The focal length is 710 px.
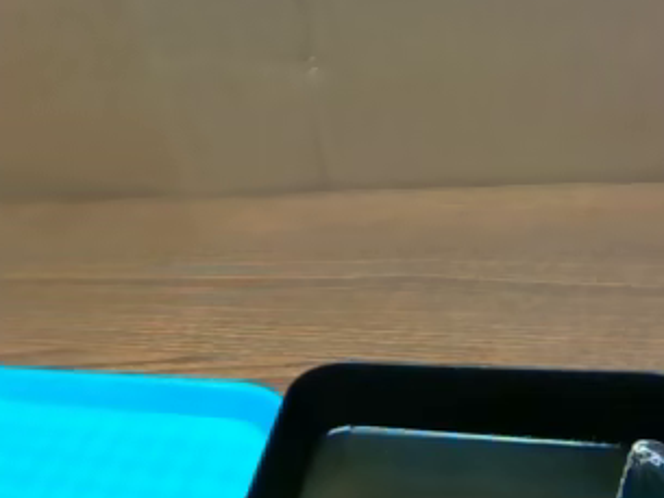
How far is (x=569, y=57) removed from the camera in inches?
22.07

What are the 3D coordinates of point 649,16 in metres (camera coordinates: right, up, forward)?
(0.235, 0.173, 0.535)

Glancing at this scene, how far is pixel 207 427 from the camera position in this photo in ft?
1.271

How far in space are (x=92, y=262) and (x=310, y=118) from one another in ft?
0.750

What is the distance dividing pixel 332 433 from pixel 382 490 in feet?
0.136

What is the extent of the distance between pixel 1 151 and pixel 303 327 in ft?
1.479

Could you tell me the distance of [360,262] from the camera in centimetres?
53.9

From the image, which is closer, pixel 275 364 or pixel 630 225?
pixel 275 364

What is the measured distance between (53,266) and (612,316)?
43.9cm

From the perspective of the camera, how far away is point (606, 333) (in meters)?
0.423

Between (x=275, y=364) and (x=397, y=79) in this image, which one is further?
(x=397, y=79)

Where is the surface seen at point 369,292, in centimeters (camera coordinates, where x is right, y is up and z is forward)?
(2.4, -3.0, 49.5)

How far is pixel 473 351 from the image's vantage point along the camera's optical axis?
42.3 centimetres

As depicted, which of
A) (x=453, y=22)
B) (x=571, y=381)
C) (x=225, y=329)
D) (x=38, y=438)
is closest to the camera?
(x=571, y=381)

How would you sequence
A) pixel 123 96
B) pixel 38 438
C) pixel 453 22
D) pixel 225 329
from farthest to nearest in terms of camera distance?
pixel 123 96
pixel 453 22
pixel 225 329
pixel 38 438

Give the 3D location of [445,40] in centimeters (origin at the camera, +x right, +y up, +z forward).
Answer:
(9.0, 16.9, 57.3)

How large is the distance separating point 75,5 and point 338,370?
45.5cm

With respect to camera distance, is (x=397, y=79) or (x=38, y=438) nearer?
(x=38, y=438)

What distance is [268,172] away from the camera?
670 mm

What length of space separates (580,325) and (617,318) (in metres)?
0.023

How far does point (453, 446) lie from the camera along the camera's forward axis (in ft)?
1.147

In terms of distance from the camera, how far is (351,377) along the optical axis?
351 mm

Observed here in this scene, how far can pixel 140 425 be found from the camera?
39.5cm
